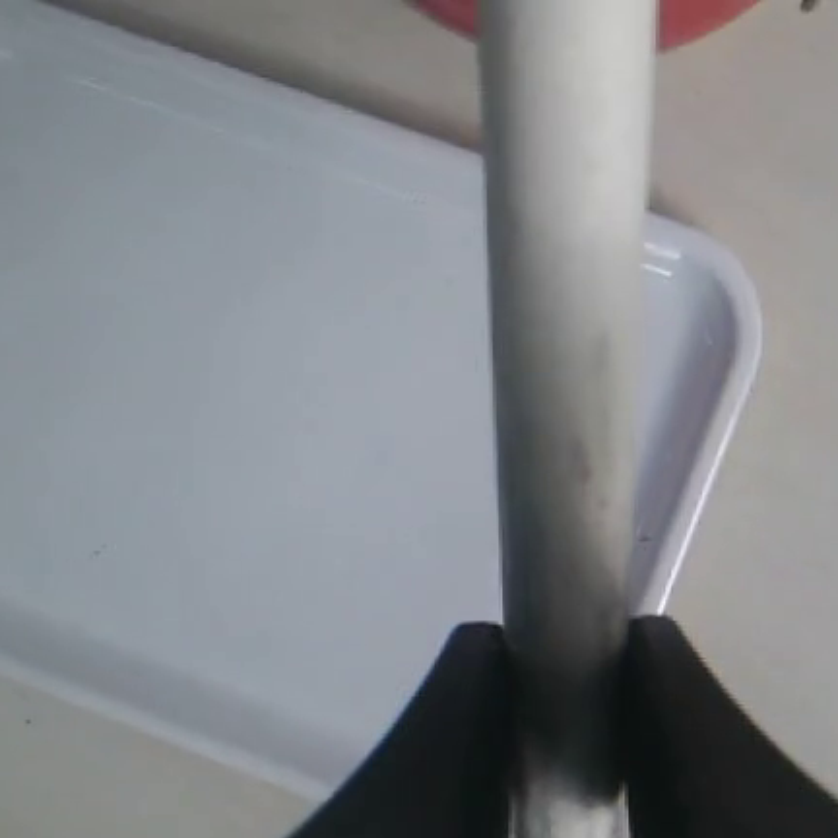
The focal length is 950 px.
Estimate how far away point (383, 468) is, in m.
0.286
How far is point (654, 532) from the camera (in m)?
0.277
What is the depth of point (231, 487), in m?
0.293
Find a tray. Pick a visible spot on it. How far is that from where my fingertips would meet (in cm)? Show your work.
Where the fingertips would meet: pixel (560, 695), depth ≈ 12.0 cm
Tray: pixel (212, 470), depth ≈ 29.3 cm
Ahead = object depth − fingertip depth = 29.3 − 12.0 = 17.3 cm
Right of the fingertips ≈ -10.4 cm
Down from the fingertips ≈ -2.0 cm
Total distance = √(ahead² + right² + down²) = √(17.3² + (-10.4)² + (-2.0)²) = 20.3 cm
